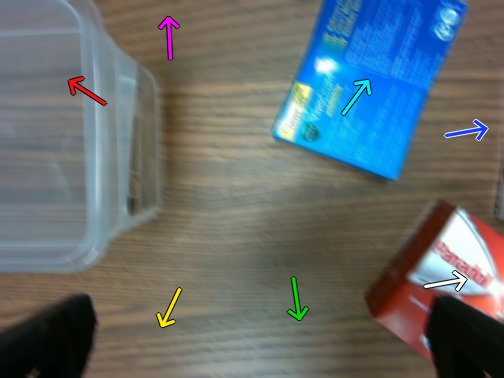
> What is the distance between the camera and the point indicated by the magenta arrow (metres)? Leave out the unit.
0.25
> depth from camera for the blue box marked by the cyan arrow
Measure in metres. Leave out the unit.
0.21
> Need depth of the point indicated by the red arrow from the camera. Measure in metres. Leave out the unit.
0.27
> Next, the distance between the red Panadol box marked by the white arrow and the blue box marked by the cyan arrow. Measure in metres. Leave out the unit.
0.13
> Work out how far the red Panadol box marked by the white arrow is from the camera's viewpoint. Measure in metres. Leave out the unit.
0.21
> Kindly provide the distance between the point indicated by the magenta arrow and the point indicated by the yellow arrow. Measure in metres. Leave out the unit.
0.23
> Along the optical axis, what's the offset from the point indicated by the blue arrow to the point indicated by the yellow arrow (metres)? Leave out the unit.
0.04
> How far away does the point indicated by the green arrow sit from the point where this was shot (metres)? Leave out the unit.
0.25
